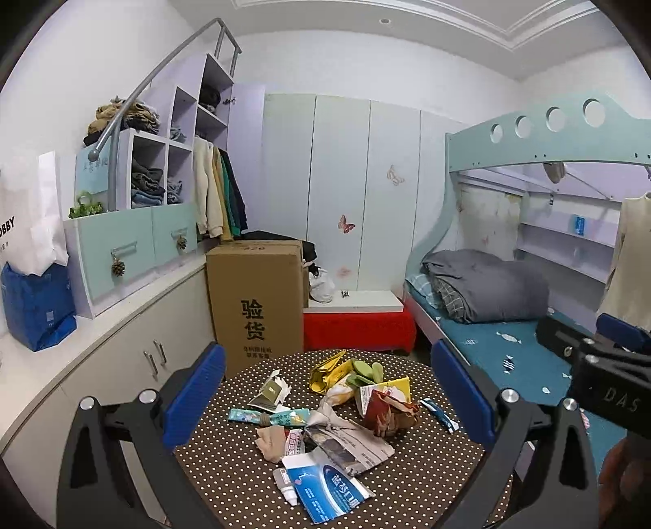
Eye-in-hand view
Pixel column 274, row 242 or pixel column 284, row 280, farther from camera?
=> Pixel column 274, row 242
For this image, determine the depth of pixel column 414, row 239. I need it in m.
=> Approximately 1.81 m
Please compute the straight-line distance between pixel column 284, row 280 and pixel column 360, row 84. I need it in m.
=> Approximately 1.55 m
Distance of pixel column 413, row 66 from the lens? I need it in m.
=> Approximately 1.42 m
Estimate the distance from the camera to pixel column 360, row 84. I need it in m.
=> Approximately 1.47 m
dist pixel column 414, row 239 to pixel column 274, row 242? I need it in m.
=> Approximately 1.06 m
depth from camera for pixel column 340, row 84
I need it in m.
=> Approximately 1.47 m
